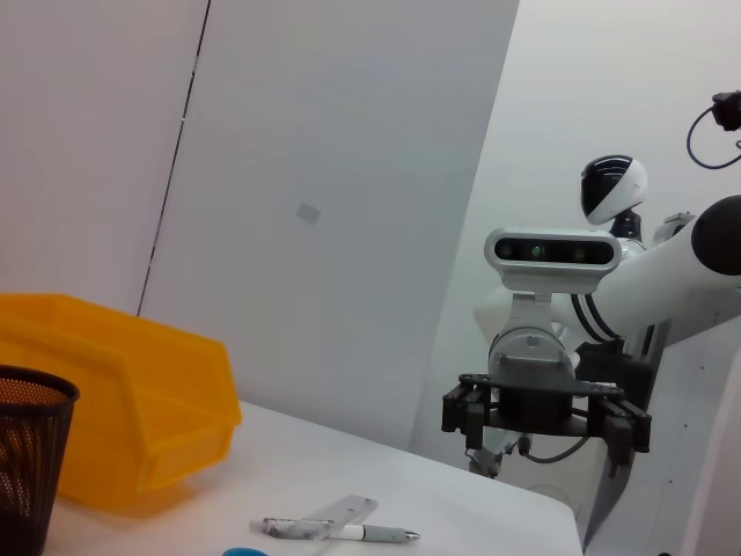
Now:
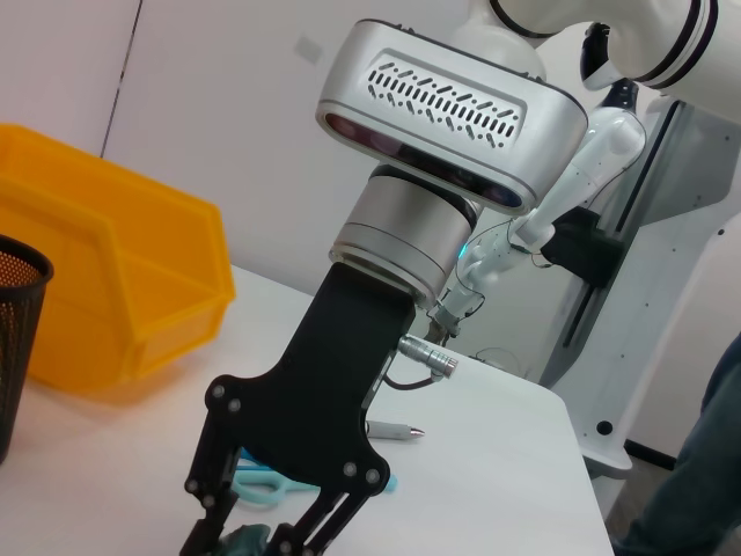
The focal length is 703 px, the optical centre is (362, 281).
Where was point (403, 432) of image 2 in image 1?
[398, 535]
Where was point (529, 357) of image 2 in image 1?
[580, 493]
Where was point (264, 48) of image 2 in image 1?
[271, 215]
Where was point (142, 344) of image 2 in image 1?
[154, 458]
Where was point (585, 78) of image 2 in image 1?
[588, 215]
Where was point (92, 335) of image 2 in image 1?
[112, 453]
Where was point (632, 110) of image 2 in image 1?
[639, 239]
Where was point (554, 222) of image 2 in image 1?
[579, 351]
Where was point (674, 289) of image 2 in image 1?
[710, 407]
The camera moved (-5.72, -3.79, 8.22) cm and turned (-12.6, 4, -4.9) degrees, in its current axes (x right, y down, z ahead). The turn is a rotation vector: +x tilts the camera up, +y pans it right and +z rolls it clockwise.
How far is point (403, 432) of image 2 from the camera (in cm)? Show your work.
Match in image 1: (398, 535)
Lens distortion: small
Corrected for the turn = (398, 535) rotated by (12.6, -4, 4.9) degrees = (334, 371)
Shift in x = 334 - 403 = -69 px
Pixels from centre = 334 - 362 = -28 px
Depth = (focal length * move right - pixels from centre * move ahead) / shift = (703 * (-5.72) - (-28) * 8.22) / (-69) = (-4021.16 - (-230.16)) / (-69) = -3791 / (-69) = 54.9 cm
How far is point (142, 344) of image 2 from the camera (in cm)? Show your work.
Match in image 1: (154, 458)
Lens distortion: small
Corrected for the turn = (154, 458) rotated by (12.6, -4, 4.9) degrees = (98, 282)
Shift in y = 282 - 344 = -62 px
Pixels from centre = 282 - 281 = 1 px
Depth = (focal length * move down - pixels from centre * move ahead) / shift = (703 * (-3.79) - 1 * 8.22) / (-62) = (-2664.37 - 8.22) / (-62) = -2672.59 / (-62) = 43.1 cm
